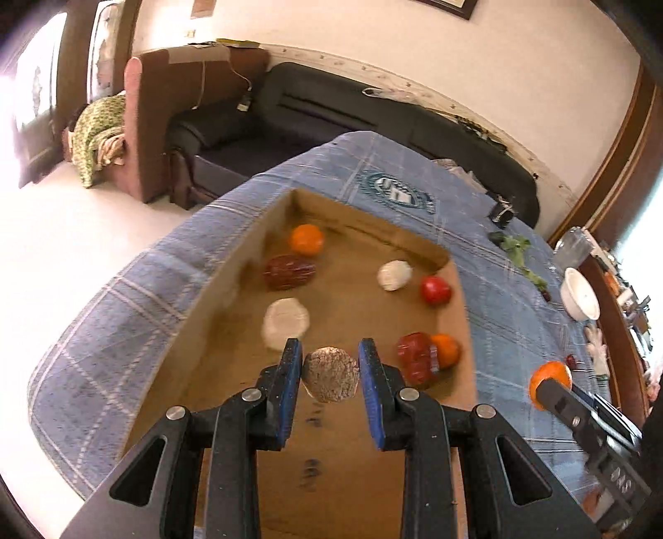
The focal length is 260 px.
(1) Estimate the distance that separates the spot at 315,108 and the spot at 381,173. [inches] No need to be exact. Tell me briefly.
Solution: As the crow flies, the spot at 315,108 to the spot at 381,173 is 42 in.
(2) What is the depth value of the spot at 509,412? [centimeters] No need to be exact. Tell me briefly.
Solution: The estimated depth of the spot at 509,412 from the camera is 20 cm.
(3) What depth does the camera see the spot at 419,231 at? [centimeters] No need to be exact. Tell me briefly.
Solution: Looking through the camera, the spot at 419,231 is about 36 cm away.
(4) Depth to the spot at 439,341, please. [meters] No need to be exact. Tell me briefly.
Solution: From where the picture was taken, the spot at 439,341 is about 0.20 m away.
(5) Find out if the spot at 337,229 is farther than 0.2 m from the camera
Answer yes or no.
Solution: Yes.
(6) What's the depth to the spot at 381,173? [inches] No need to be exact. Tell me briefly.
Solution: The distance from the camera to the spot at 381,173 is 18 in.
